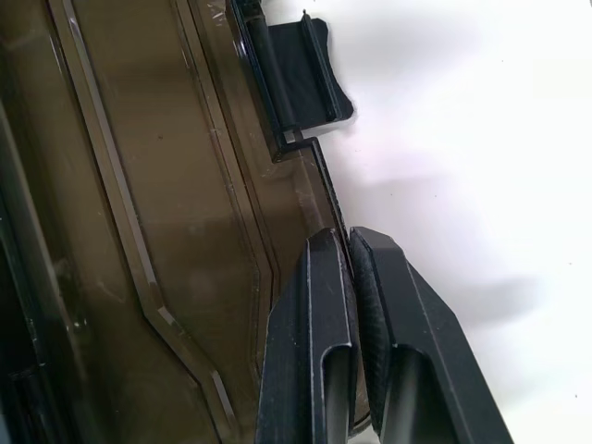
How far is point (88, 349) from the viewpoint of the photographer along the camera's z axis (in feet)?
0.298

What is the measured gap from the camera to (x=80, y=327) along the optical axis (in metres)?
0.091

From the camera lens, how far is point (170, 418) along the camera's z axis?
0.092m

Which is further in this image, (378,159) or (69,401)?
(378,159)

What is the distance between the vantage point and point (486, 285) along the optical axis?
121 mm

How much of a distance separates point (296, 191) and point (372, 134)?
1.38 inches

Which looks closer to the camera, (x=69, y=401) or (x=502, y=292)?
(x=69, y=401)

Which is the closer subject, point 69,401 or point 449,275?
point 69,401

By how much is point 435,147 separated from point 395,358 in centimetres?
8.6

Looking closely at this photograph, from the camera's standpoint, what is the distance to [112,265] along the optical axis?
9.5 centimetres

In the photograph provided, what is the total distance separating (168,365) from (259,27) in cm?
9.6

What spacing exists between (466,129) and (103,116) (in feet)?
0.381

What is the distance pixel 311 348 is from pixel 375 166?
0.246ft

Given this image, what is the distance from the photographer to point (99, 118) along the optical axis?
10.0 cm

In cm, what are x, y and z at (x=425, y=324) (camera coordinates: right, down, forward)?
(2.4, 1.8, 6.4)

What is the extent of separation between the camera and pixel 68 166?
0.318 feet

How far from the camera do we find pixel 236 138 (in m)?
0.108

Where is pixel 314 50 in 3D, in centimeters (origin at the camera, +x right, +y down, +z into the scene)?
(0.7, -5.2, 10.9)

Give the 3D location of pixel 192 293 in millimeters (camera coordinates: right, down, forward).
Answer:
(-27, 20, 99)

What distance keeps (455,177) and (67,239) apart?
0.394ft

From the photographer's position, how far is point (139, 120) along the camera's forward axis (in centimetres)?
10.3
